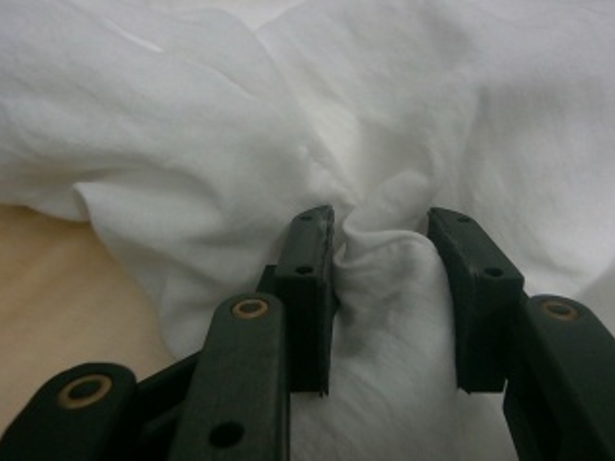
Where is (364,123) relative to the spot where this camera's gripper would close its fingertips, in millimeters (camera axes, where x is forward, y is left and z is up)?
(15, 2, 34)

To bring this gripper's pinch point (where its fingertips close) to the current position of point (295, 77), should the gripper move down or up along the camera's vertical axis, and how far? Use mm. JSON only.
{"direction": "up", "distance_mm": 52}

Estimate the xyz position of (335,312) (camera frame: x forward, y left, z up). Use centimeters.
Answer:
(9.5, -0.6, -1.9)

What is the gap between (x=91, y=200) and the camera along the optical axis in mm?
99

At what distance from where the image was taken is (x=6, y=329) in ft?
0.364

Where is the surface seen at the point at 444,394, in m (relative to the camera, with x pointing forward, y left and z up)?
(0.077, -0.026, -0.031)

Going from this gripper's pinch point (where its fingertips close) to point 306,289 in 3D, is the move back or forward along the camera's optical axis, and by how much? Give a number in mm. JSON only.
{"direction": "back", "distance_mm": 33}

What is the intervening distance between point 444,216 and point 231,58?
0.080 m

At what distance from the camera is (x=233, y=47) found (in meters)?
0.131

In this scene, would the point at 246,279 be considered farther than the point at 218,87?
No

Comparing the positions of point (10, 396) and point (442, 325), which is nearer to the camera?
point (442, 325)

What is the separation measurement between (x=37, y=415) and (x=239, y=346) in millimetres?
26

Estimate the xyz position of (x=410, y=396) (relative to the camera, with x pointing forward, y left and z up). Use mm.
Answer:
(77, -19, -31)

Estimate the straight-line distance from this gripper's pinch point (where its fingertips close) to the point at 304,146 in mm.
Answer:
32

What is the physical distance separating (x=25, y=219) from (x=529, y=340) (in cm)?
11.8

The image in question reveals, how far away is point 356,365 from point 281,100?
3.26 inches

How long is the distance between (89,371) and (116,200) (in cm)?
4.8

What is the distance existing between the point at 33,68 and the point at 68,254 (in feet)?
0.170

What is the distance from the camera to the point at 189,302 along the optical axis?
0.093m

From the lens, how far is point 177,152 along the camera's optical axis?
110 mm

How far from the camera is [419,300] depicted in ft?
0.273

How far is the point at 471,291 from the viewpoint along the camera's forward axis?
75 millimetres

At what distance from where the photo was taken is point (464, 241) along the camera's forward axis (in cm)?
8.7

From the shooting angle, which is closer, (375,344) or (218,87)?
(375,344)

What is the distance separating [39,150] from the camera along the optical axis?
0.111 m
